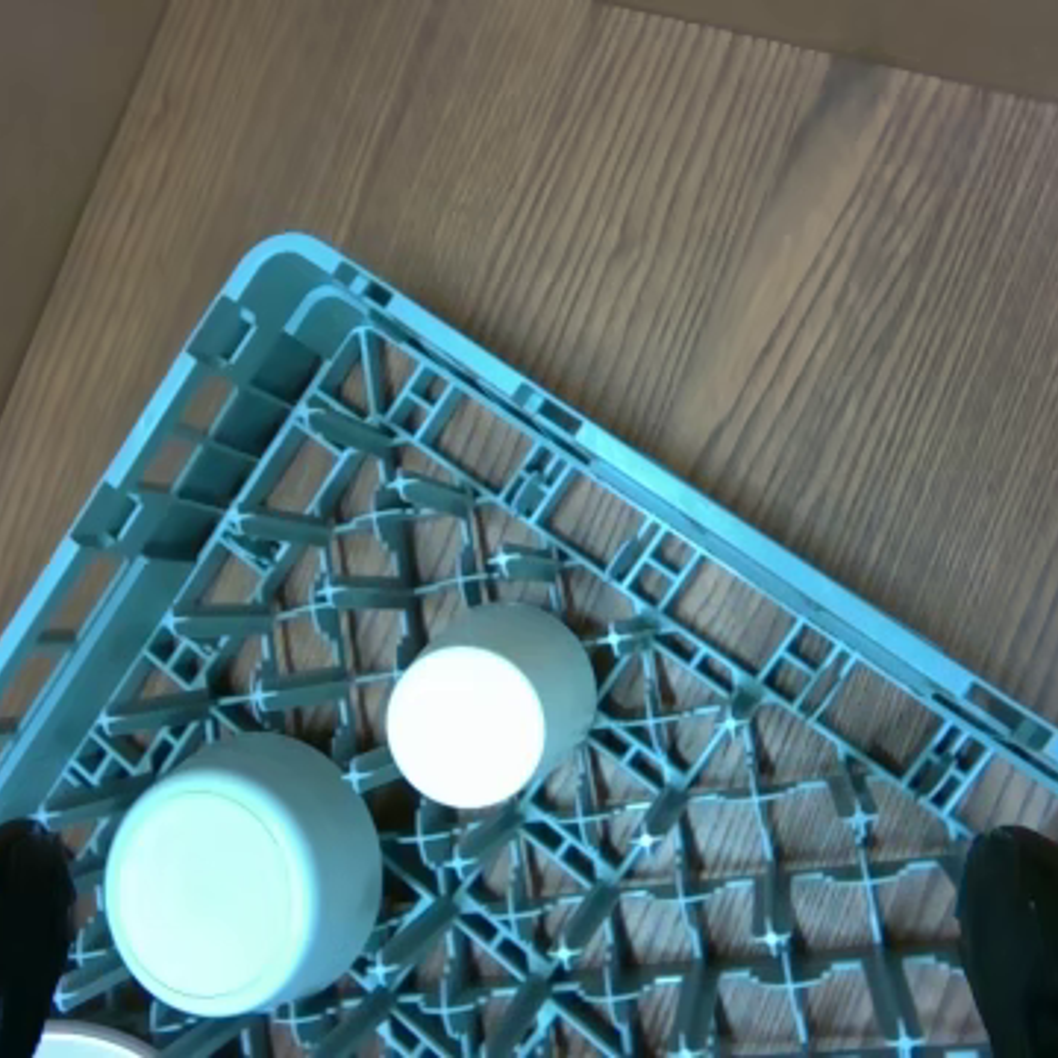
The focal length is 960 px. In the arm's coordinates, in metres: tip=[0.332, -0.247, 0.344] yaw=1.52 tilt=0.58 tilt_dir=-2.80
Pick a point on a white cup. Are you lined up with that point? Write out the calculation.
White cup: pixel (498, 692)
Going straight down, the gripper lands at: (701, 678)
Error right in the picture ≈ -0.062 m
Error up in the picture ≈ 0.001 m
Picture right, in the arm's axes = (cos(yaw), sin(yaw)) = (cos(1.52), sin(1.52)) = (0.051, 0.999)
Picture up, in the arm's axes = (-sin(yaw), cos(yaw)) = (-0.999, 0.051)
Move = error right × picture right + error up × picture up = -0.062 × (0.051, 0.999) + 0.001 × (-0.999, 0.051) = (-0.004, -0.062) m
New position = tip + move = (0.332, -0.247) + (-0.004, -0.062) = (0.328, -0.309) m
Length of the move = √((-0.004)² + (-0.062)²) = 0.062 m
Lined up (within 0.02 m)? 0.062 ≥ 0.02, so no
